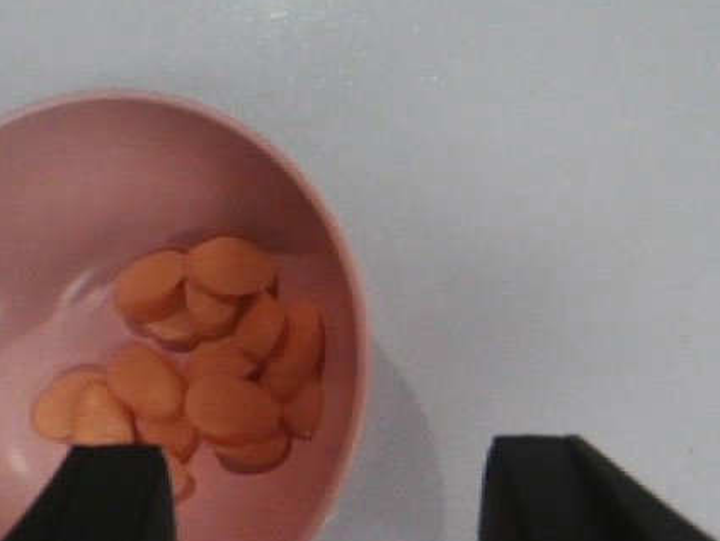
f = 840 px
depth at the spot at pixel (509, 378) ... 24.6 cm
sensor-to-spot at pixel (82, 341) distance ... 25.2 cm
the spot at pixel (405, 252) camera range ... 25.5 cm
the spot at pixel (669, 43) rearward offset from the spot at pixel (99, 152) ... 3.4 cm
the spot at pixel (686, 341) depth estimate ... 24.3 cm
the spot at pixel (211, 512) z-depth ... 23.1 cm
